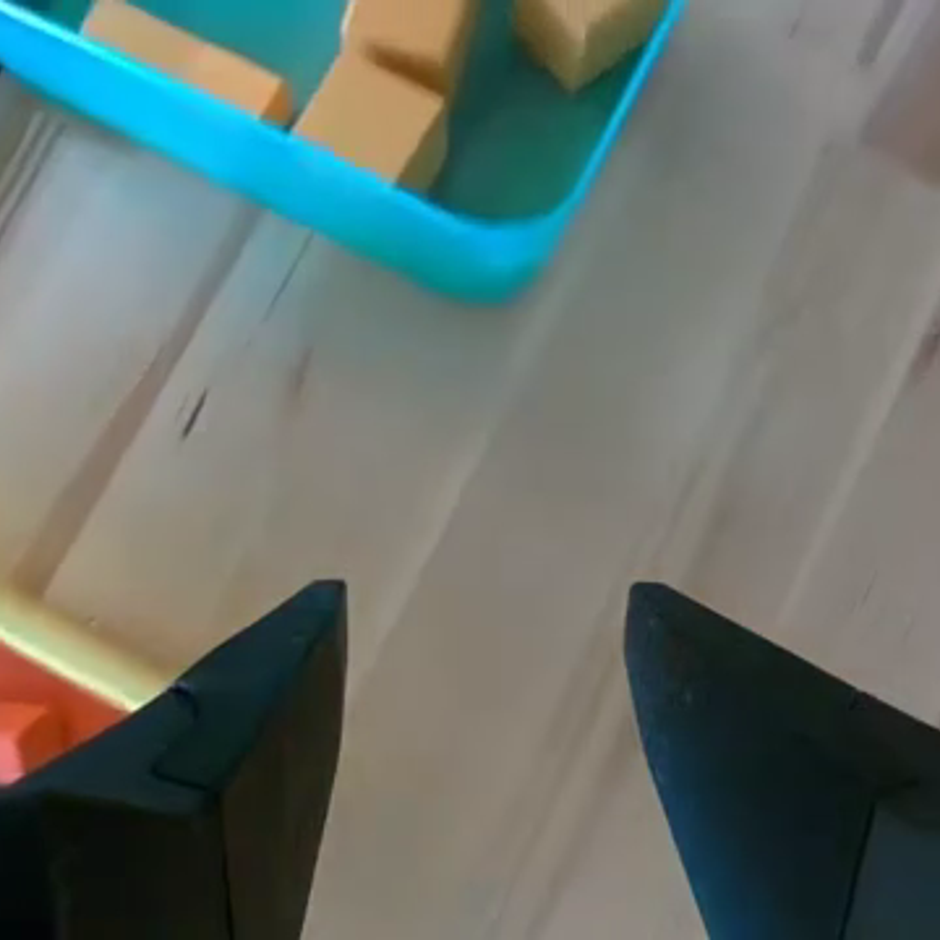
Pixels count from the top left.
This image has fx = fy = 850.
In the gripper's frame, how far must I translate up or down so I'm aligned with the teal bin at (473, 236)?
Up by 4.3cm.
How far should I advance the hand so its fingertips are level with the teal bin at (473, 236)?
Around 8.1cm.
